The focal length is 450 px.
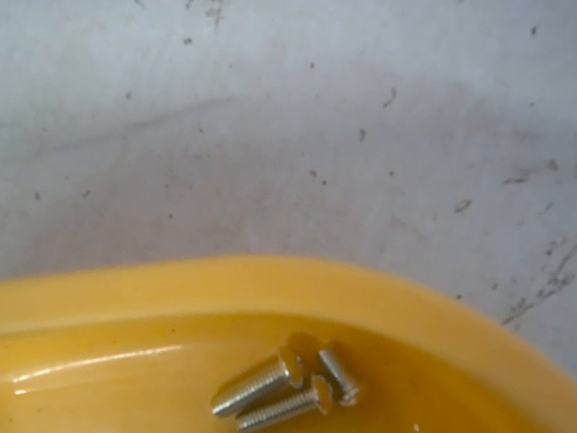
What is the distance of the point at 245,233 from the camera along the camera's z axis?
11.4cm

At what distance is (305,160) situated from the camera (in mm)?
115

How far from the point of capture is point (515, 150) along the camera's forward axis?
116mm

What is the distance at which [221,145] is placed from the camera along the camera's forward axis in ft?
0.379

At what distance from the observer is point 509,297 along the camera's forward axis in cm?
11.3

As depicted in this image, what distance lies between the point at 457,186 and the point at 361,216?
0.024 metres

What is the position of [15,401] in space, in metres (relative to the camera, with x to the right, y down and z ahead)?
(-0.070, 0.044, 0.108)

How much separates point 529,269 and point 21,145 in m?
0.131

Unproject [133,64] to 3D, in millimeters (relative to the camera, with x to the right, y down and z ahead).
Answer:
(-39, -35, 117)

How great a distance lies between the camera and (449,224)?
114mm

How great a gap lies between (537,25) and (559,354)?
0.074 meters

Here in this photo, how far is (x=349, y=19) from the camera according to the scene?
118mm

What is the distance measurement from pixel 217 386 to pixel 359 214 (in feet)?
0.175

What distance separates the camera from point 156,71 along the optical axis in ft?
0.384

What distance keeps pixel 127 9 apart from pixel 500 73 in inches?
3.66

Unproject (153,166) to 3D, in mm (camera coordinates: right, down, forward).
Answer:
(-35, -11, 115)

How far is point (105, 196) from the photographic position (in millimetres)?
114

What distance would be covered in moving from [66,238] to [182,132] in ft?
0.128
